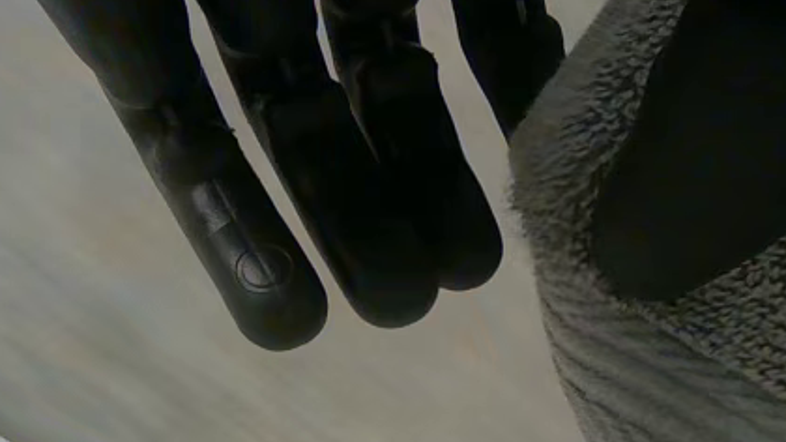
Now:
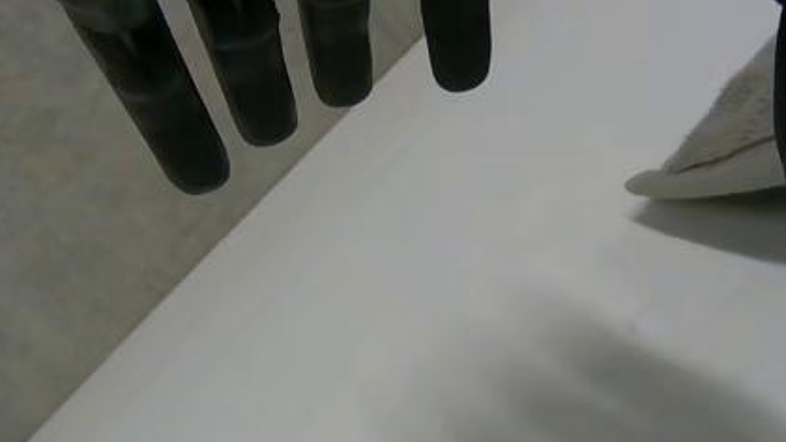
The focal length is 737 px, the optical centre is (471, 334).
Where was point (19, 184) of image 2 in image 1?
[447, 376]
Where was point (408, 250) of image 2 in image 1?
out of view
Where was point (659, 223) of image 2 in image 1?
out of view
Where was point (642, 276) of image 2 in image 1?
out of view
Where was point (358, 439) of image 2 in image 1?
out of view
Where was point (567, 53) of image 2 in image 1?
out of view
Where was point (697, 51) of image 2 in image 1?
out of view
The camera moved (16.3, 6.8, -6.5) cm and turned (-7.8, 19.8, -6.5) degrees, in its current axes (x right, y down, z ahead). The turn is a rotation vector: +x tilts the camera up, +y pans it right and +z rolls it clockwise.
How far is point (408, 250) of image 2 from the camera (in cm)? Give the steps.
Same point in image 1: out of view, so can't triangulate
Depth by eye ≈ 40.5 cm
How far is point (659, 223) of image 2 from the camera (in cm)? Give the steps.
Same point in image 1: out of view, so can't triangulate
Depth by eye ≈ 28.2 cm
